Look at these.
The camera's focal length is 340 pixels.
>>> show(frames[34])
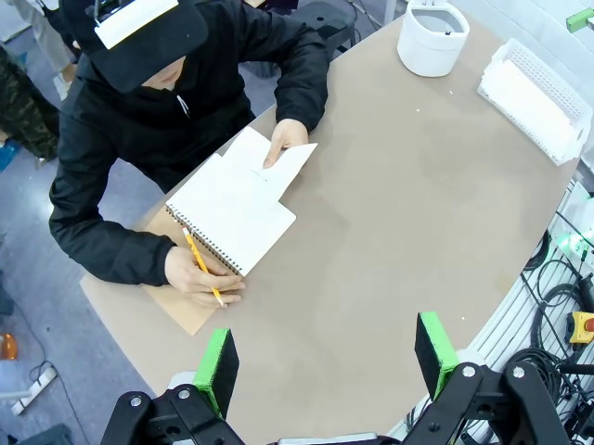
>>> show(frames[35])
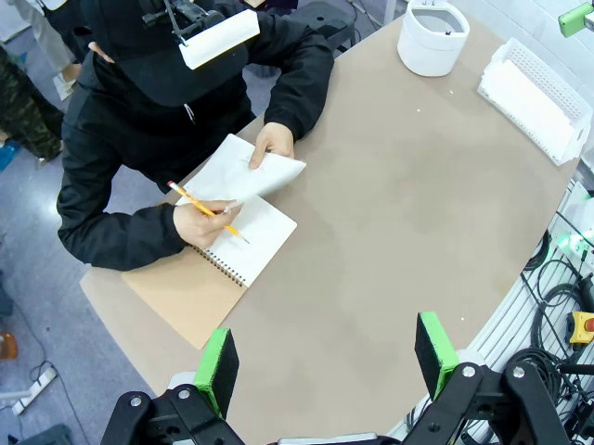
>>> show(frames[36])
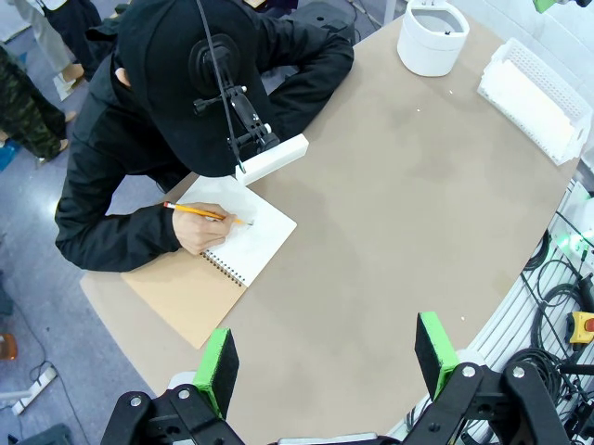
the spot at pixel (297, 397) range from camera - 51 centimeters.
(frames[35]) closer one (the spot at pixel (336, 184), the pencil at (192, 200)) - The pencil at (192, 200).
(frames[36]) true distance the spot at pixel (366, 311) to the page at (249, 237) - 24 centimeters.
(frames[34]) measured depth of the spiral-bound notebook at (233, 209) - 60 centimeters.
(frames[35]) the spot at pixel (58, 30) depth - 113 centimeters.
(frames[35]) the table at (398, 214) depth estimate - 59 centimeters.
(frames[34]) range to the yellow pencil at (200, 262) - 53 centimeters.
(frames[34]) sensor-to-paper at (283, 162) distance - 57 centimeters.
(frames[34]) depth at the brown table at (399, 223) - 59 centimeters.
